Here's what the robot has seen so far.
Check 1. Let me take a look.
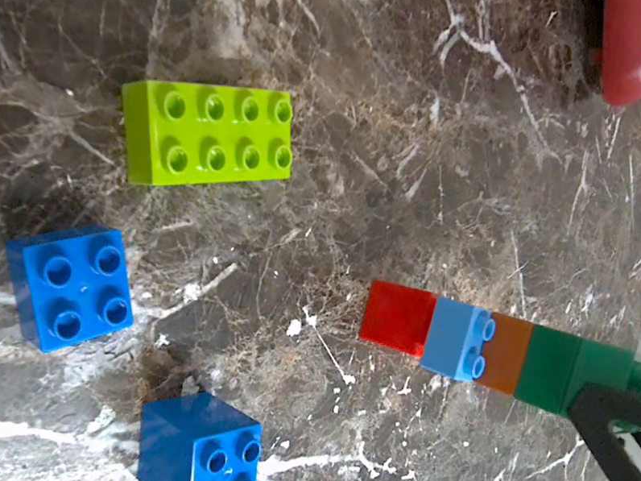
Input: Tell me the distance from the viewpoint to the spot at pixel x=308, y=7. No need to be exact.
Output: 25 centimetres
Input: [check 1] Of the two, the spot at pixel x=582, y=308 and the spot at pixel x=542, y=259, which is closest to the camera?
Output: The spot at pixel x=542, y=259
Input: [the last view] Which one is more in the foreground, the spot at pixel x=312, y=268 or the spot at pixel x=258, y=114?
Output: The spot at pixel x=258, y=114
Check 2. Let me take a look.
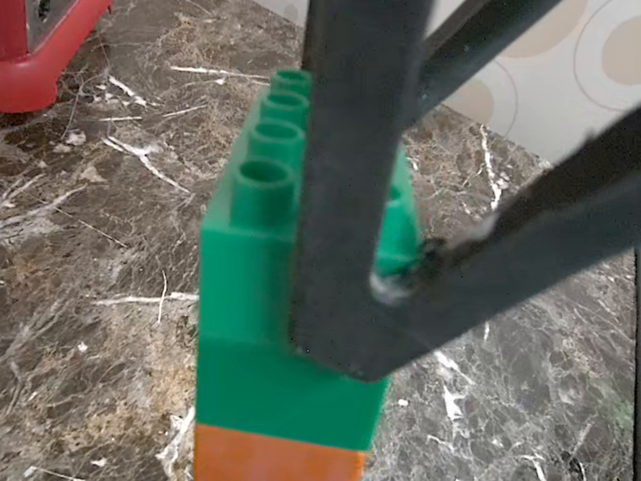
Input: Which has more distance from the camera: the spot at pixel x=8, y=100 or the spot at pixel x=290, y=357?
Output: The spot at pixel x=8, y=100
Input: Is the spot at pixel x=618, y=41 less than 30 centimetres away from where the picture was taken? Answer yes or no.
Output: No
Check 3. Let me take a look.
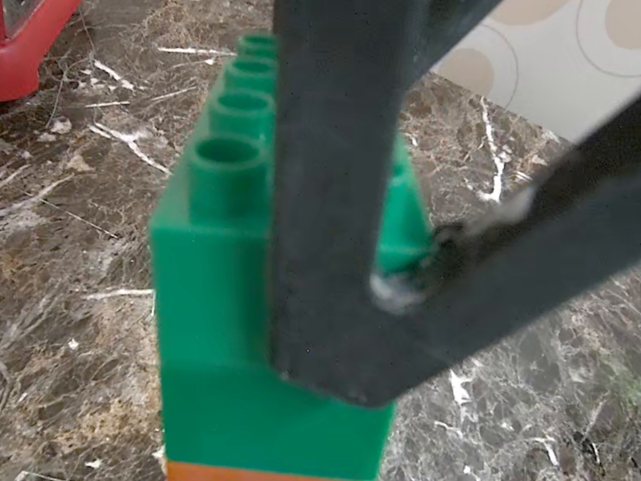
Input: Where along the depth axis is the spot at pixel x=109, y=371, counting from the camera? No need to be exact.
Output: 24 centimetres
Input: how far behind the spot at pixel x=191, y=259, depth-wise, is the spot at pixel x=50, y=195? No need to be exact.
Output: 24 centimetres
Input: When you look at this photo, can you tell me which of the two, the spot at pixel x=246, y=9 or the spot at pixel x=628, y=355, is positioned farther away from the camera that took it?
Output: The spot at pixel x=246, y=9
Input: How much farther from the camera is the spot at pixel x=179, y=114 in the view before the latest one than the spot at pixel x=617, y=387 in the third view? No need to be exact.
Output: 7 centimetres
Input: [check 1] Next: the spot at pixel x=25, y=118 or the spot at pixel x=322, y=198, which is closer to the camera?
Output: The spot at pixel x=25, y=118
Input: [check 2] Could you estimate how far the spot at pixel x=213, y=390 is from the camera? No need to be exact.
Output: 9 centimetres
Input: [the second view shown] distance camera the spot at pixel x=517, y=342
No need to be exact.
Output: 36 centimetres
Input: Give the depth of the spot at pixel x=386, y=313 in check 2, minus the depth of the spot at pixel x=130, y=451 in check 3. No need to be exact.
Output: -15 centimetres
